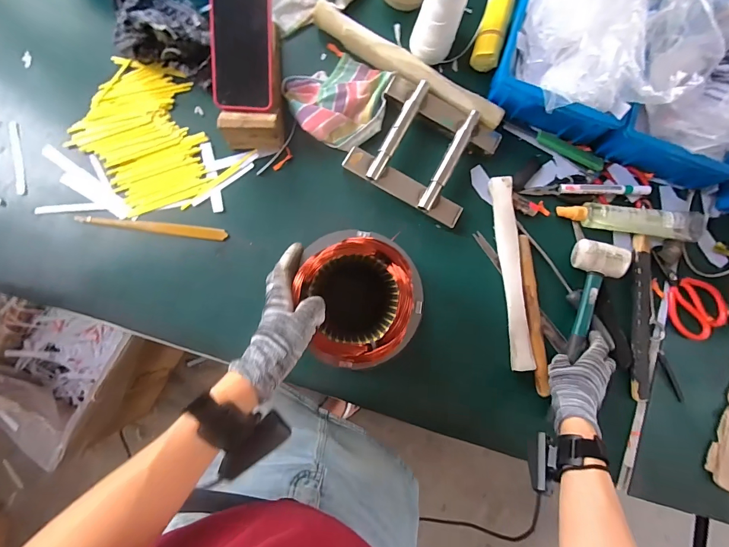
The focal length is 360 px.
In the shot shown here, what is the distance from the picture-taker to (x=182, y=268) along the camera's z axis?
0.529m

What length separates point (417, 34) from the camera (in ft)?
1.836

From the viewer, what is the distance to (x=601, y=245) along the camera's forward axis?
531 millimetres

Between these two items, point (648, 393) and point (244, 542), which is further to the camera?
point (648, 393)

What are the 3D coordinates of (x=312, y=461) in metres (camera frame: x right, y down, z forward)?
(-0.068, 0.244, 0.462)

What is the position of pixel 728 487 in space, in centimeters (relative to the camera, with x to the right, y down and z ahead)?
(57.7, 33.9, 56.3)

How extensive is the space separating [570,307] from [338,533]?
0.458 m

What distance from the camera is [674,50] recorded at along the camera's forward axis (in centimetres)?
48.5

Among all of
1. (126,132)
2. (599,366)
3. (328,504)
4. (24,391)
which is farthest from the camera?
(24,391)

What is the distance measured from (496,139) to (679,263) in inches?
14.62

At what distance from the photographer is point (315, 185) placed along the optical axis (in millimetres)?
566

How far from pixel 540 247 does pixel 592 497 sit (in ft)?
1.112

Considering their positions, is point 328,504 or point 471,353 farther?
point 471,353

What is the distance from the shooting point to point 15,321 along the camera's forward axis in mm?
929

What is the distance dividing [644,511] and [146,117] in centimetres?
206.6

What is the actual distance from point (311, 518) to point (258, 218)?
0.401 metres

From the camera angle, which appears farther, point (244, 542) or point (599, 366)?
point (599, 366)

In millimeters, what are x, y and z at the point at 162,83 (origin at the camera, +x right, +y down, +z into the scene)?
(-314, -295, 554)

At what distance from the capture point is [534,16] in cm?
51.8

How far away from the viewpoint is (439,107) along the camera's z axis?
0.561 meters

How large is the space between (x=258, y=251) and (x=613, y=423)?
622 millimetres

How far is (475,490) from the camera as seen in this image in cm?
120.1

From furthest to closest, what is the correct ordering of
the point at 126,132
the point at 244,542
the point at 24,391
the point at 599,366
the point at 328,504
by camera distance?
the point at 24,391 → the point at 126,132 → the point at 599,366 → the point at 328,504 → the point at 244,542
